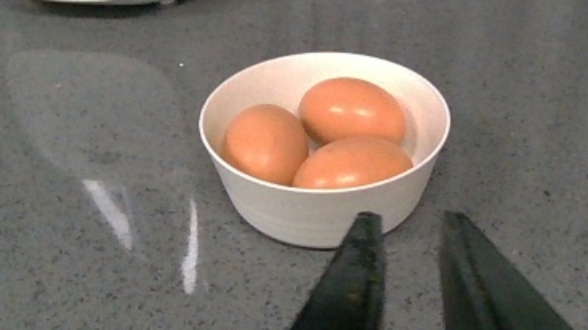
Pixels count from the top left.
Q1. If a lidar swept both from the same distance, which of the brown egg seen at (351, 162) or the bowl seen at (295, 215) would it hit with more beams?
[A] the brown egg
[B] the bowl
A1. B

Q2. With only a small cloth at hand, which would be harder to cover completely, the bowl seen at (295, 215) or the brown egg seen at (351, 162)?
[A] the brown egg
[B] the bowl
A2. B

